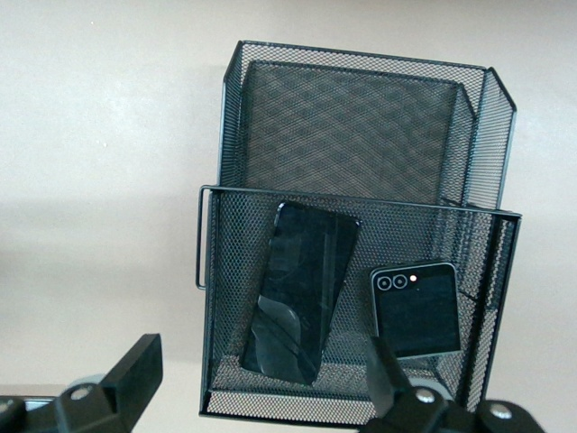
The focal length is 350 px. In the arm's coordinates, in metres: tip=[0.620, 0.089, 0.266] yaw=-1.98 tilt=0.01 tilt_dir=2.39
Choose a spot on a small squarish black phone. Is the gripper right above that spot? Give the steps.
Small squarish black phone: pixel (414, 309)
Spot straight below the gripper: (277, 263)
Error right in the picture: about 0.117 m
Error up in the picture: about -0.036 m
Picture right, in the arm's axes = (cos(yaw), sin(yaw)) = (cos(-1.98), sin(-1.98)) = (-0.398, -0.917)
Picture up, in the arm's axes = (-sin(yaw), cos(yaw)) = (0.917, -0.398)
Move = error right * picture right + error up * picture up = 0.117 * (-0.398, -0.917) + (-0.036) * (0.917, -0.398) = (-0.080, -0.093) m
Target = tip + move = (0.620, 0.089) + (-0.080, -0.093) = (0.540, -0.004) m
Length of the move = sqrt((-0.080)^2 + (-0.093)^2) = 0.123 m
Lined up (within 0.02 m)? 0.123 >= 0.02, so no
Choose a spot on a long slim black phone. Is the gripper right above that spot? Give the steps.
Long slim black phone: pixel (302, 289)
Spot straight below the gripper: (277, 263)
Error right in the picture: about 0.022 m
Error up in the picture: about -0.023 m
Picture right, in the arm's axes = (cos(yaw), sin(yaw)) = (cos(-1.98), sin(-1.98)) = (-0.398, -0.917)
Picture up, in the arm's axes = (-sin(yaw), cos(yaw)) = (0.917, -0.398)
Move = error right * picture right + error up * picture up = 0.022 * (-0.398, -0.917) + (-0.023) * (0.917, -0.398) = (-0.030, -0.011) m
Target = tip + move = (0.620, 0.089) + (-0.030, -0.011) = (0.590, 0.078) m
Length of the move = sqrt((-0.030)^2 + (-0.011)^2) = 0.032 m
Lined up (within 0.02 m)? 0.032 >= 0.02, so no
